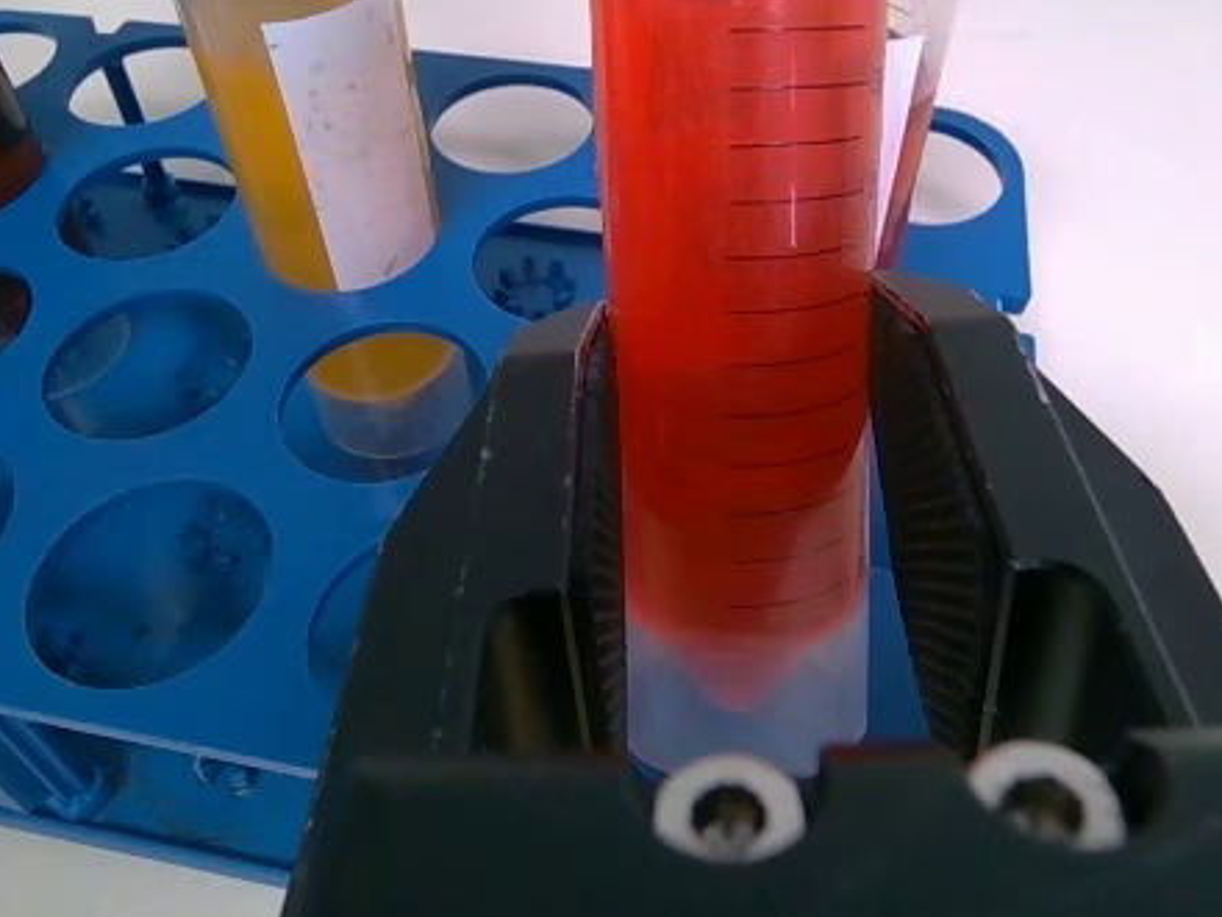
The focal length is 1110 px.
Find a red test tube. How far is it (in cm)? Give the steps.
Location: (731, 173)
Edges: (602, 203), (875, 208)
Span in the image = √((875 − 602)² + (208 − 203)²) = 273 px
True span ≈ 2.5 cm
Distance = focal length × true span ÷ span in the image = 1110 × 2.5 ÷ 273 = 10.2 cm
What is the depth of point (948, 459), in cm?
7.9
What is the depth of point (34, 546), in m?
0.13
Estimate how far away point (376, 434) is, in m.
0.17
